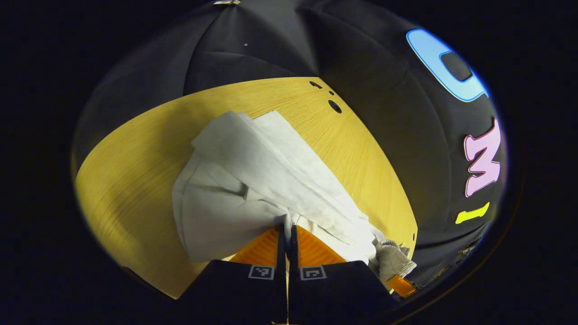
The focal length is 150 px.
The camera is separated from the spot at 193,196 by 11.0 centimetres.
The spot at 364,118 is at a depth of 46.0 centimetres.
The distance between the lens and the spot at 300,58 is 35.9 centimetres.
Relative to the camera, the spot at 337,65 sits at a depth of 34.8 centimetres.
